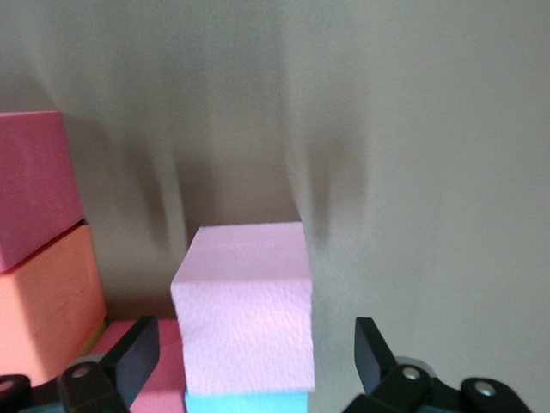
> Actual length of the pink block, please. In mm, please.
About 82 millimeters
